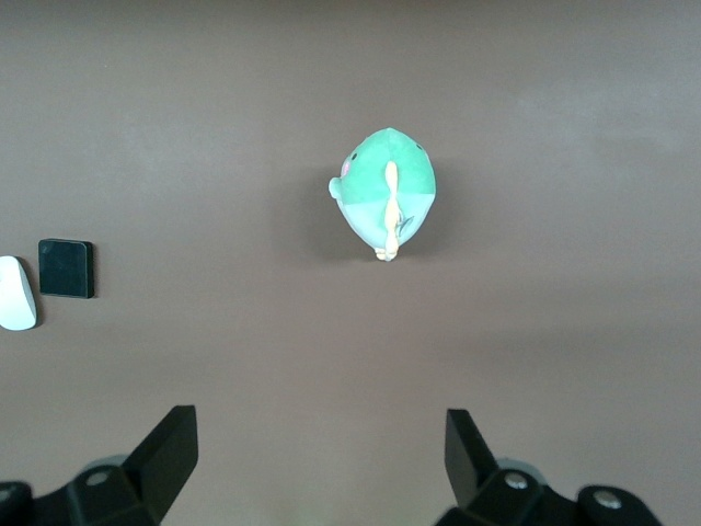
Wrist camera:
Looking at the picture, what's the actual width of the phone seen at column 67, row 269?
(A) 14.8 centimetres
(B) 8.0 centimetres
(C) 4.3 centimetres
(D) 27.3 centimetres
B

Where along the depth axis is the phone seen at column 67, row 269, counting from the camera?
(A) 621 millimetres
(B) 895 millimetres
A

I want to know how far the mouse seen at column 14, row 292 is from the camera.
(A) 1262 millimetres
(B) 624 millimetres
B

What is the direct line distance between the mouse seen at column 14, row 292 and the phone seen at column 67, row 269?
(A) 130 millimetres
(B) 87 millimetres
B

